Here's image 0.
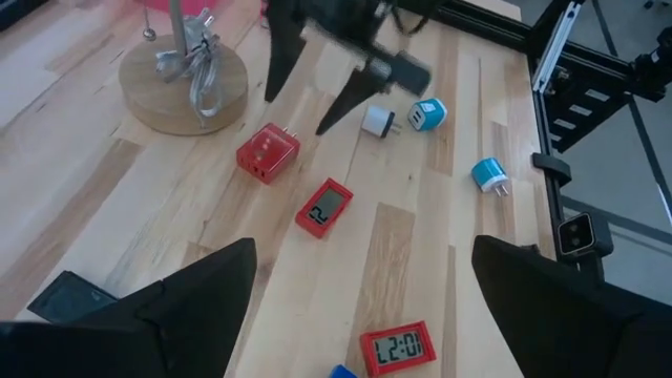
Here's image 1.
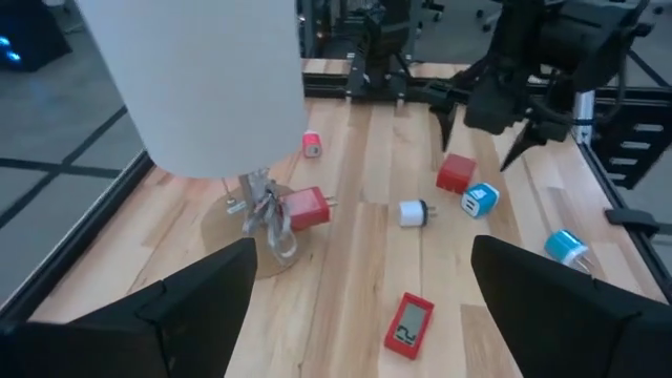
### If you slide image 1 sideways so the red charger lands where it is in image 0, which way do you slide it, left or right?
left

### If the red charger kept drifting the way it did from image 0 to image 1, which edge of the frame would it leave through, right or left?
right

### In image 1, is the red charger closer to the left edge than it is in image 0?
no

